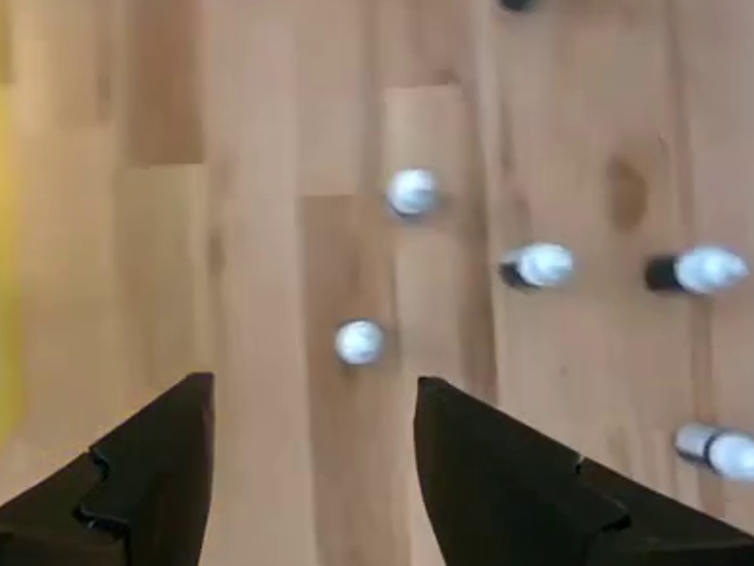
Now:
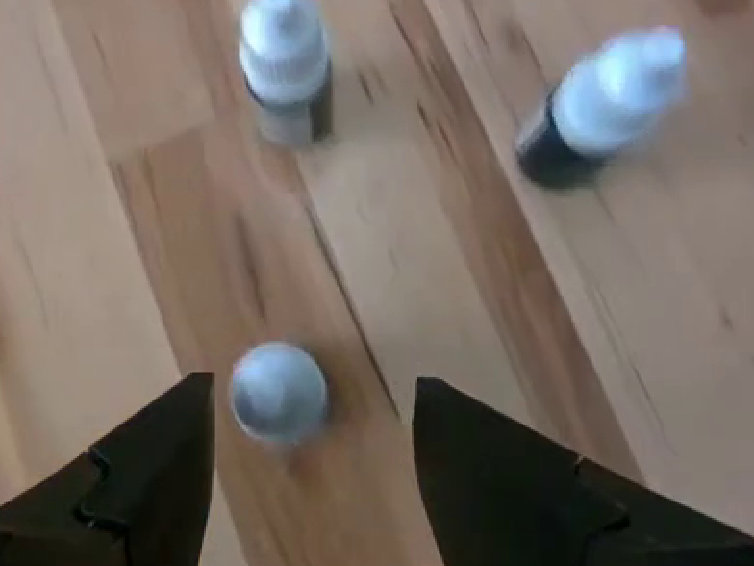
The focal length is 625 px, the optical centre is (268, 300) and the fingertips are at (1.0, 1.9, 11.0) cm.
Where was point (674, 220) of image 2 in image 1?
[558, 321]
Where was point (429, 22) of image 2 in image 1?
[484, 184]
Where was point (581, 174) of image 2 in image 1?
[524, 286]
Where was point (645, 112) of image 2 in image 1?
[554, 279]
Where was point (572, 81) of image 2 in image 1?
[530, 251]
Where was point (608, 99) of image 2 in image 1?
[539, 269]
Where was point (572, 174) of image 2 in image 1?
[519, 285]
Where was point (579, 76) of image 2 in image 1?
[533, 251]
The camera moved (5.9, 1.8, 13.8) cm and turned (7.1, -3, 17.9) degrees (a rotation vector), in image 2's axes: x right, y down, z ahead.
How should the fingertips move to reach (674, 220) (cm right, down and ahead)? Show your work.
In image 1: (558, 321)
Lens distortion: small
Corrected for the turn = (558, 321) rotated by (-7.1, 3, -17.9) degrees = (604, 301)
Parallax in y = 301 - 220 = 81 px
Pixels from centre = 301 - 300 = 1 px
Depth = (focal length · move down - pixels from centre · move ahead) / parallax = (625 · 1.8 - 1 · 13.8) / 81 = (1125 - 13.8) / 81 = 1111.2 / 81 = 13.7 cm
Right of the camera = (x - centre x) · depth / focal length = (674 - 268) · 13.7 / 625 = 8.9 cm
Down from the camera = (y - centre y) · depth / focal length = (220 - 300) · 13.7 / 625 = -1.8 cm
Offset = (right, down, depth) - fingertips = (8.9, -1.8, 13.7) - (1.0, 1.9, 11.0) = (7.9, -3.7, 2.7) cm
Would closing now pinch that exact spot? no
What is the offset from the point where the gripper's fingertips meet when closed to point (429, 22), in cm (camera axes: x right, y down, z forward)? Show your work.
In image 1: (484, 184)
Lens distortion: small
Corrected for the turn = (484, 184) rotated by (-7.1, 3, -17.9) degrees = (481, 195)
Parallax in y = 195 - 22 = 173 px
Pixels from centre = 195 - 300 = -105 px
Depth = (focal length · move down - pixels from centre · move ahead) / parallax = (625 · 1.8 - (-105) · 13.8) / 173 = (1125 - (-1449)) / 173 = 2574 / 173 = 14.9 cm
Right of the camera = (x - centre x) · depth / focal length = (429 - 268) · 14.9 / 625 = 3.8 cm
Down from the camera = (y - centre y) · depth / focal length = (22 - 300) · 14.9 / 625 = -6.6 cm
Offset = (right, down, depth) - fingertips = (3.8, -6.6, 14.9) - (1.0, 1.9, 11.0) = (2.8, -8.5, 3.9) cm
Would closing now pinch that exact spot? no
